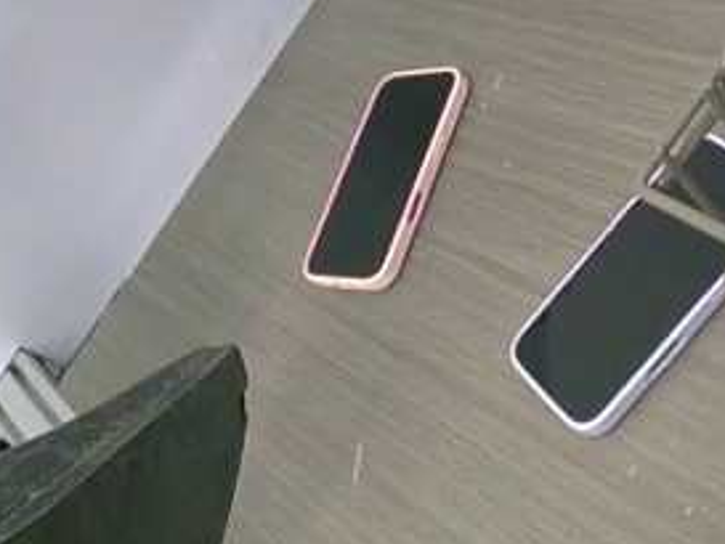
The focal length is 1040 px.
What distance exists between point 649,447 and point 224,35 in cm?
55.4

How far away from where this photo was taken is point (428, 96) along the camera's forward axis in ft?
2.137

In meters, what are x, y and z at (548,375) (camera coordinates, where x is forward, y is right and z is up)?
(0.492, 0.089, -0.050)

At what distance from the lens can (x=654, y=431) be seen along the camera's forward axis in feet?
1.483

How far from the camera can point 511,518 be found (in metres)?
0.485

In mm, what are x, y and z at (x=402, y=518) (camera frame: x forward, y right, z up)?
(529, 21, -124)

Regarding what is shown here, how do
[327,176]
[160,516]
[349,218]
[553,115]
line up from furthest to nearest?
[327,176] → [349,218] → [553,115] → [160,516]

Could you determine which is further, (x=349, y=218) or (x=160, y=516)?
(x=349, y=218)

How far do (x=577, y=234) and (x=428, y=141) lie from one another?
13.5cm

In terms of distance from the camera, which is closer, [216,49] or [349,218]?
[349,218]

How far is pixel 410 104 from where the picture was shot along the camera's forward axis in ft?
2.170

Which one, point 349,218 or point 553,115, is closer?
point 553,115

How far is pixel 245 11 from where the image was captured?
0.875m

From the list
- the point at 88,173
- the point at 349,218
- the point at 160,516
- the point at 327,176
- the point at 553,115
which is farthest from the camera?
the point at 88,173

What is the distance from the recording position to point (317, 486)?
0.582 meters

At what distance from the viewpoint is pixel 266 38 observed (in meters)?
0.868

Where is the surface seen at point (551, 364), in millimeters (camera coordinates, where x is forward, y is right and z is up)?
(494, 91, -45)

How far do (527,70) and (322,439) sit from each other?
247 mm

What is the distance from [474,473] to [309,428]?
0.127m

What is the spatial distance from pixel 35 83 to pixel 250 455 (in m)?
0.352

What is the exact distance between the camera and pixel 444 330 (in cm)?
56.7

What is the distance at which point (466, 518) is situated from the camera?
502 mm
